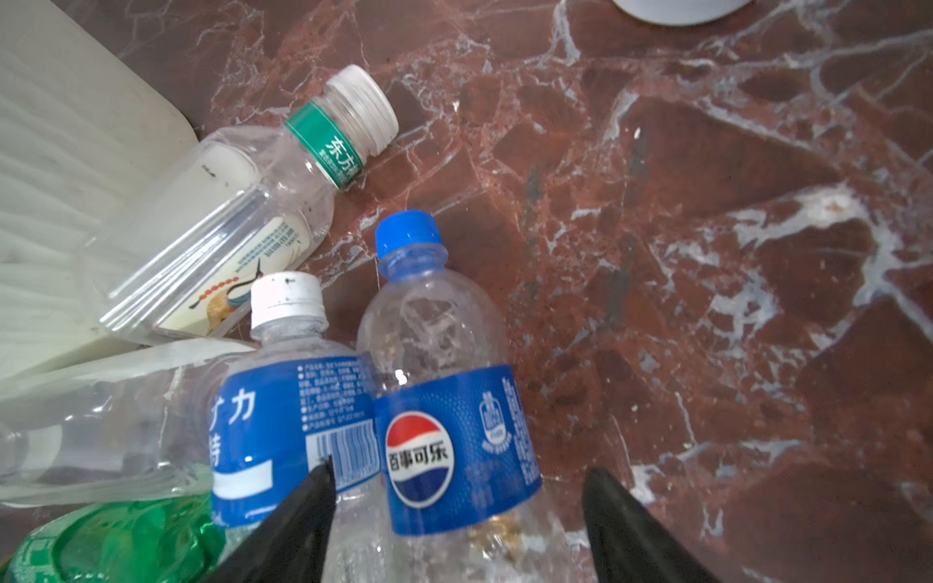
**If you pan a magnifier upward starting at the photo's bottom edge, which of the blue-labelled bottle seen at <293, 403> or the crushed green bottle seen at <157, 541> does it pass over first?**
The crushed green bottle

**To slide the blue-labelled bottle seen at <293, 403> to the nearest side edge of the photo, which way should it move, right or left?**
Left

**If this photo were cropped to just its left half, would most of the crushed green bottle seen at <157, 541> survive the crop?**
Yes

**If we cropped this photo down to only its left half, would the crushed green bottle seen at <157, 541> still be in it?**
Yes

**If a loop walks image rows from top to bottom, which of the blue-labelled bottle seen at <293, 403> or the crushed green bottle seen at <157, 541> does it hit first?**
The blue-labelled bottle

